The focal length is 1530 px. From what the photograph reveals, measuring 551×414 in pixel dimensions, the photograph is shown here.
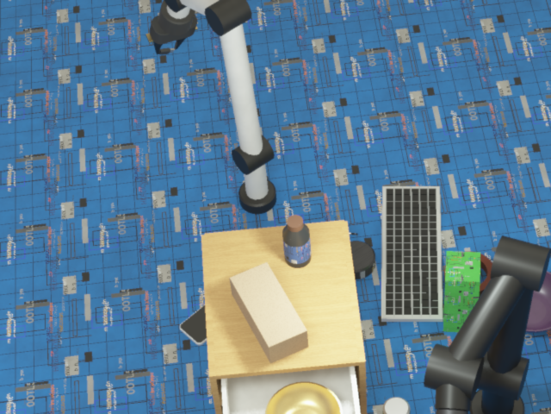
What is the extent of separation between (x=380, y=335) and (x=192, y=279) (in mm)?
435

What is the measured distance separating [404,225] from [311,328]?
2.118 ft

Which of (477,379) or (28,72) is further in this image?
(28,72)

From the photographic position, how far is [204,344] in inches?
127.68

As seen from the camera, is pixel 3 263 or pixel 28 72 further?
pixel 28 72

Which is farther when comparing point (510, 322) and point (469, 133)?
point (469, 133)

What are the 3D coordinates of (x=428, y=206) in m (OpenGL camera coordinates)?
(0.341, 0.001, -3.414)

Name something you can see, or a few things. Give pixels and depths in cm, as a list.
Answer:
- keyboard (411, 254): 333.6 cm

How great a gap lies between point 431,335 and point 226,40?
0.754 meters

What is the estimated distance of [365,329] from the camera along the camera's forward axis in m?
3.242

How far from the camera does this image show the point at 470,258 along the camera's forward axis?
3.106 meters

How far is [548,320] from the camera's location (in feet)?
10.563

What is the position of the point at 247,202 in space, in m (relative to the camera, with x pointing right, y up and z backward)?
(-0.063, 0.011, -3.426)

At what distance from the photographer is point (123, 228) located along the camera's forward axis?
3446 mm

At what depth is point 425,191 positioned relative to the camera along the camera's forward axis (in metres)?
3.437

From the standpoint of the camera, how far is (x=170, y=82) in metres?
3.712

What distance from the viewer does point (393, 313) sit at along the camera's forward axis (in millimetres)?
3241

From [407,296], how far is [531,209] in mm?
372
